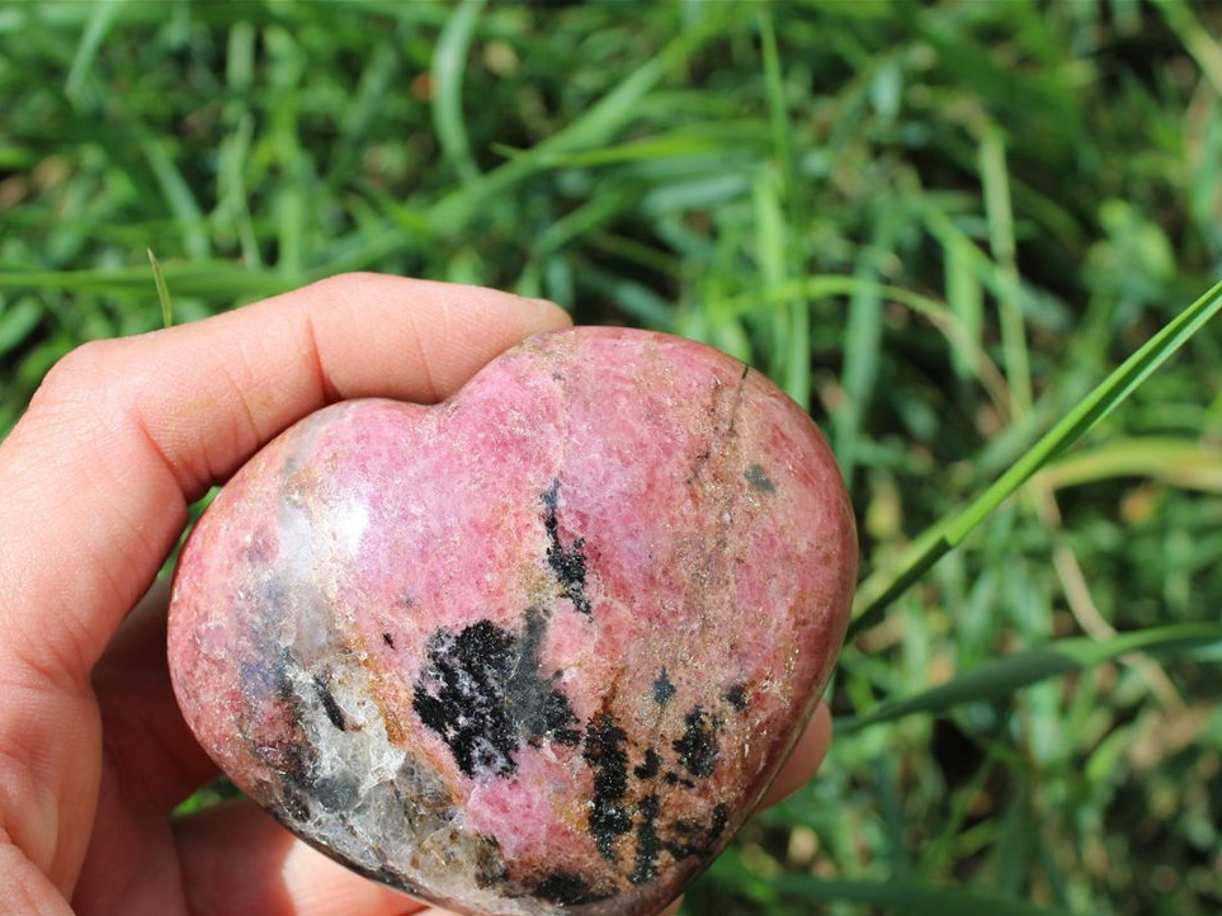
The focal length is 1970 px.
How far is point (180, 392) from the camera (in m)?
0.230
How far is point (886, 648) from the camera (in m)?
0.307
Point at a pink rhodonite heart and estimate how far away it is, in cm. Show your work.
Location: (522, 624)
Edges: (192, 723), (847, 525)
Size in pixels = √((847 − 192)² + (723 − 525)²) = 684 px
Physical size ≈ 7.3 cm
Depth = focal length × physical size / size in pixels = 1970 × 7.3 / 684 = 21.0 cm
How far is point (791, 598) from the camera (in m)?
0.210
